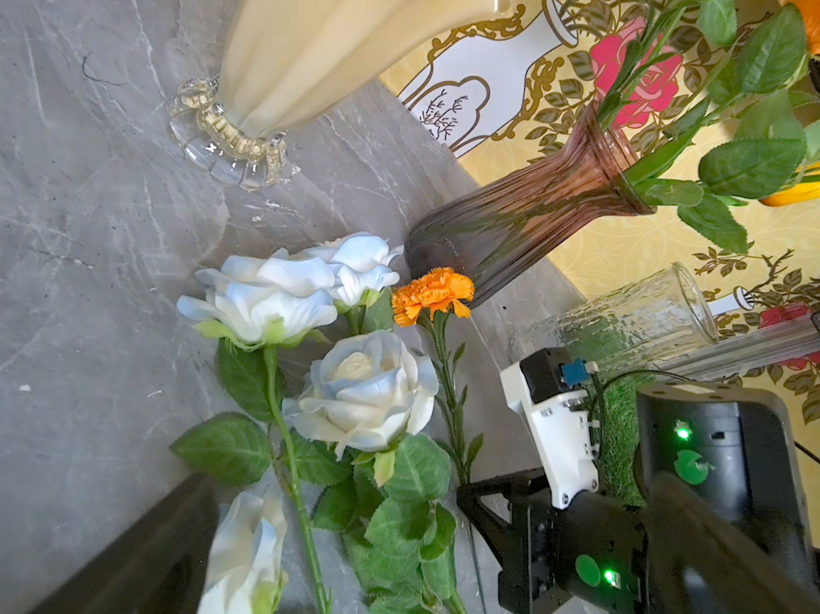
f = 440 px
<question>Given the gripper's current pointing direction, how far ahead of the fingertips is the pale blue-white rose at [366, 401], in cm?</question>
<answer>roughly 11.2 cm</answer>
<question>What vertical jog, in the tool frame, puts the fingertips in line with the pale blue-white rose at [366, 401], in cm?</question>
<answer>8.5 cm down</answer>
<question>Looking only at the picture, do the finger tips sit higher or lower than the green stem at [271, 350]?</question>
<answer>lower</answer>
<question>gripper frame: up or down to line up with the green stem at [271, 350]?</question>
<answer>down</answer>
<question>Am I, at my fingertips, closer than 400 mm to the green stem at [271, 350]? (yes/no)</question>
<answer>yes</answer>
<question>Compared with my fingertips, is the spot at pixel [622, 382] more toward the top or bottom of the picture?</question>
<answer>top</answer>
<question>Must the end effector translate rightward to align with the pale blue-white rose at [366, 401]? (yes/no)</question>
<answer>no</answer>
